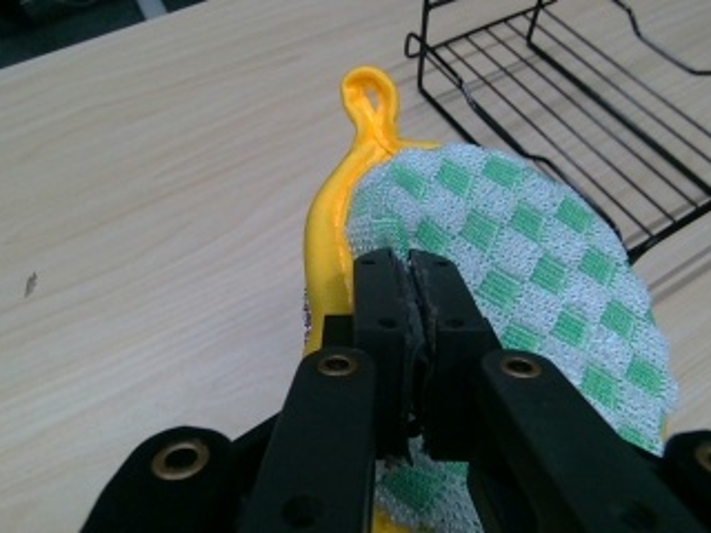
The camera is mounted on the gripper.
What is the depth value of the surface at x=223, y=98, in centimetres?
36.7 centimetres
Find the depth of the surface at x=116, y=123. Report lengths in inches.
14.1 inches
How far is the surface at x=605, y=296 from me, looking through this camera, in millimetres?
151 millimetres
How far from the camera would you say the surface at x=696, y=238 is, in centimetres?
28.9 centimetres
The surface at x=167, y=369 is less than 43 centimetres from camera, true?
yes
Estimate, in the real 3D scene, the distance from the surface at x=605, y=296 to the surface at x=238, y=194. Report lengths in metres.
0.237 metres
